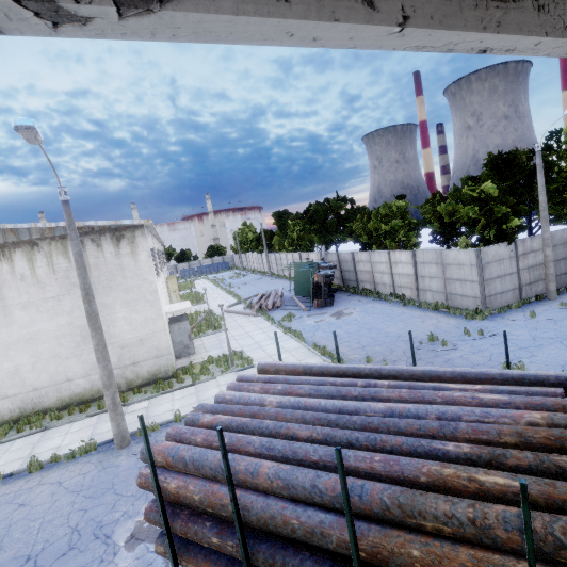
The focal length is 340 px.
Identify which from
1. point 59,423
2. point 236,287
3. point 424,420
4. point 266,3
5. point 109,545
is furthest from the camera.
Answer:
point 236,287

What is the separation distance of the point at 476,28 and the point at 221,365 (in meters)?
17.8

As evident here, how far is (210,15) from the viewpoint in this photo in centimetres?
197

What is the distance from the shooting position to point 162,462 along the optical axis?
5.09 meters

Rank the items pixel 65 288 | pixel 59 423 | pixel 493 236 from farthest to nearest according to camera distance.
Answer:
1. pixel 493 236
2. pixel 65 288
3. pixel 59 423

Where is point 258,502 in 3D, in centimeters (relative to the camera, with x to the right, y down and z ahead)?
(-27, 254, 412)

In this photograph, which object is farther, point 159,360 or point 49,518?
point 159,360

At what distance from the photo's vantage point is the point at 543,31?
276 centimetres

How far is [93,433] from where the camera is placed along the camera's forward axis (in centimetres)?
1403

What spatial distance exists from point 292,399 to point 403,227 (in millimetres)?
23949

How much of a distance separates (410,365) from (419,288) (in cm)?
1089

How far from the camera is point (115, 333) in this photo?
679 inches

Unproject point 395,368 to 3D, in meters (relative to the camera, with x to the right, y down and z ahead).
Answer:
(2.00, 1.48, 5.95)

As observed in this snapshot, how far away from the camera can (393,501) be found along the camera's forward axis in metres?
3.32

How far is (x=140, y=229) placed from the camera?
1719cm

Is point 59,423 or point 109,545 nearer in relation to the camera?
point 109,545

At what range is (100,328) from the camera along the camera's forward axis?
11997 millimetres

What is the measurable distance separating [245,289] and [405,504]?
44.3m

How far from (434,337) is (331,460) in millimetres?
13753

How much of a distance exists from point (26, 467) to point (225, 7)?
15256mm

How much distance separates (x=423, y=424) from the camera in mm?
4233

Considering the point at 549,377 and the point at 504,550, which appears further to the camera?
the point at 549,377

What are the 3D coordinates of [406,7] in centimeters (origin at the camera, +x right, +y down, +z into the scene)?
(90, -200, 234)
